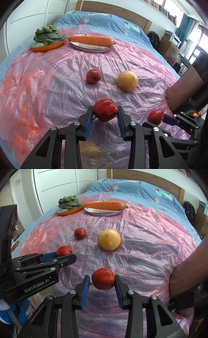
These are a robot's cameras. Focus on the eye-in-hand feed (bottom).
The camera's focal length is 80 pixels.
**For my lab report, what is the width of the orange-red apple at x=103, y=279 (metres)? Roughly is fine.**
0.03 metres

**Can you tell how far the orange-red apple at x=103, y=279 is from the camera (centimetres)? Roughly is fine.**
10 centimetres

